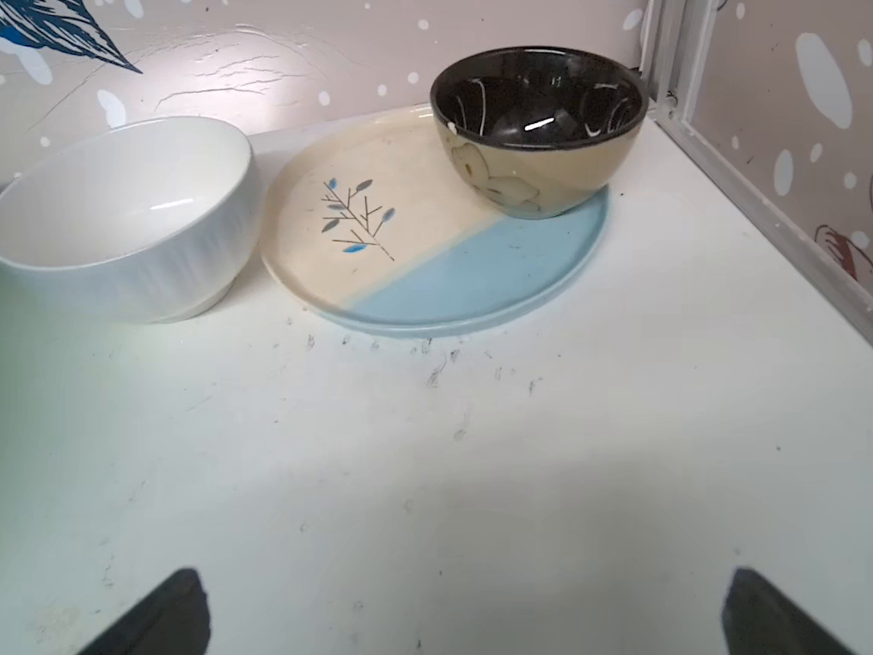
L/R of the dark bowl at (536, 127) w.r.t. gripper: right
the white bowl at (127, 222) lateral position vs fingertips (inches; count left as positive): 7.7
the white bowl at (127, 222) distance along gripper axis (inches): 8.7
the dark bowl at (536, 127) depth along approach from the jaw tips (inches): 10.6
hand-cam up/down offset from the gripper axis to the dark bowl at (536, 127) (inches; positive means down): -1.5
